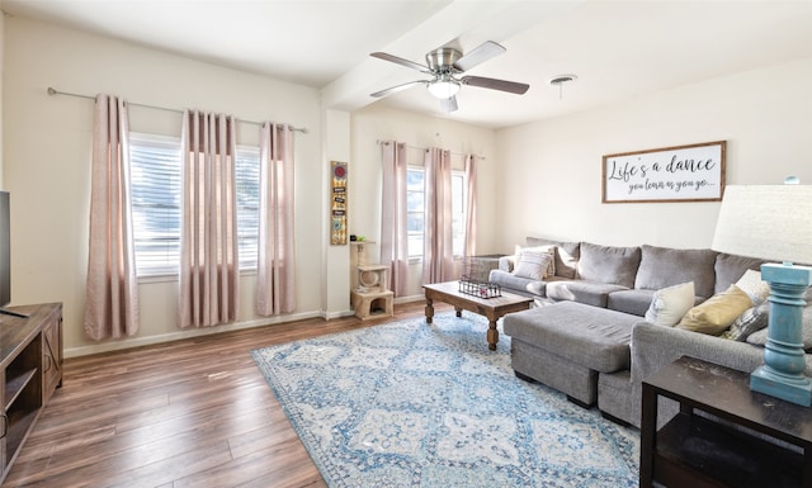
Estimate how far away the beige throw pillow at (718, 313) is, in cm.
189.9
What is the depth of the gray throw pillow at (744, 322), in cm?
174.3
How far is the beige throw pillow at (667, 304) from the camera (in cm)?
211.5
